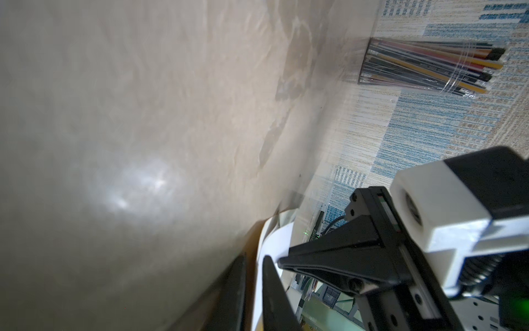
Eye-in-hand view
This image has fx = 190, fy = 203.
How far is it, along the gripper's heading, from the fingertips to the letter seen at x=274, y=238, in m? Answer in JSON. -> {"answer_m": 0.030}
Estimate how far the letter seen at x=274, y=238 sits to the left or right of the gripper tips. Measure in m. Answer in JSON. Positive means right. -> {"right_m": 0.015}
